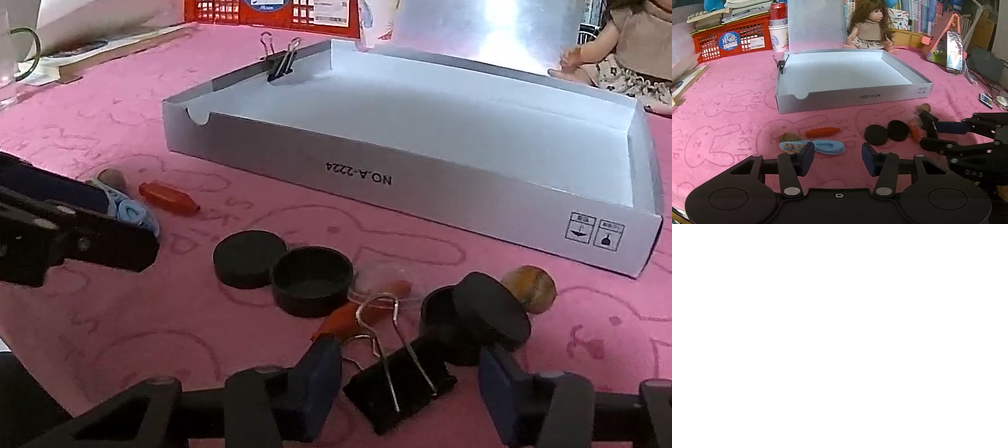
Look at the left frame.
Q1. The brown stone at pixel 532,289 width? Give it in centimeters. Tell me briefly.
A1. 2.1cm, roughly.

